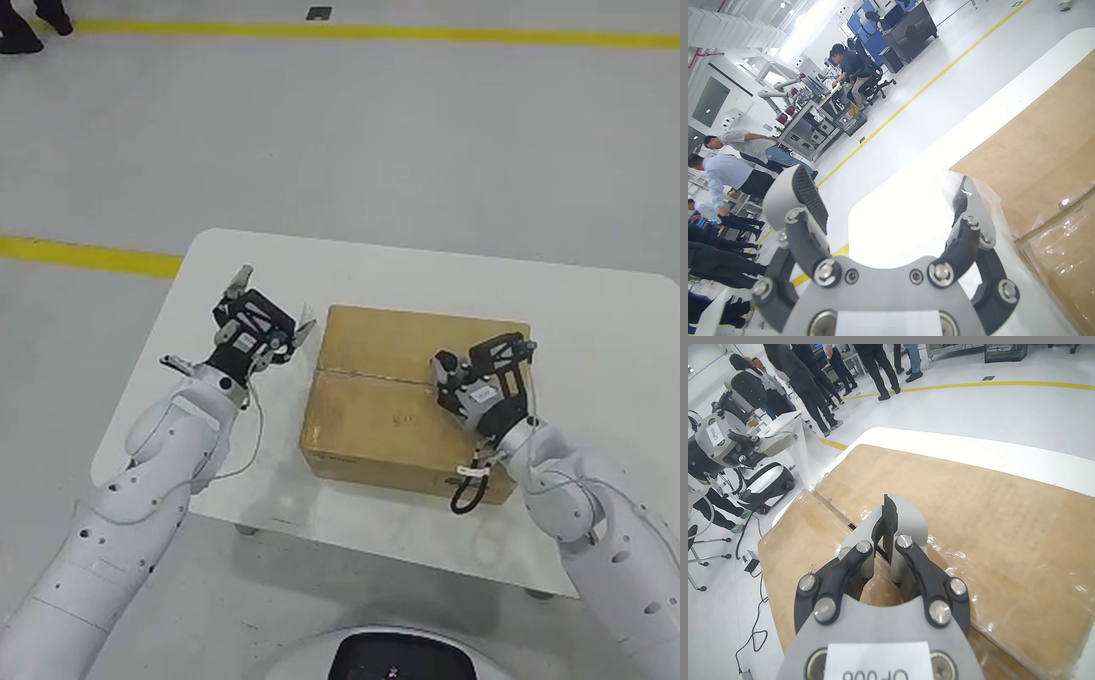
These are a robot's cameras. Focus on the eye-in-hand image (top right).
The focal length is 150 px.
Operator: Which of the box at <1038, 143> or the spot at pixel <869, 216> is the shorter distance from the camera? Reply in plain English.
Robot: The box at <1038, 143> is nearer the lens.
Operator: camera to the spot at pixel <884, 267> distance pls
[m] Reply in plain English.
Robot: Somewhere near 0.39m.
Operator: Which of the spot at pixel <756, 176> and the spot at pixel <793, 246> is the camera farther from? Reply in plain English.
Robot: Farther: the spot at pixel <756, 176>
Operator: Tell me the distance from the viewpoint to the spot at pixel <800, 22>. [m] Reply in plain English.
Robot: It's 4.84m away.
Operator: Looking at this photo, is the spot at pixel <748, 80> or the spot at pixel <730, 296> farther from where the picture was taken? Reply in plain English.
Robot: That would be the spot at pixel <748, 80>.
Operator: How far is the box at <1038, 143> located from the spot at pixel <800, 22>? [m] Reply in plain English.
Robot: Somewhere around 7.57m.
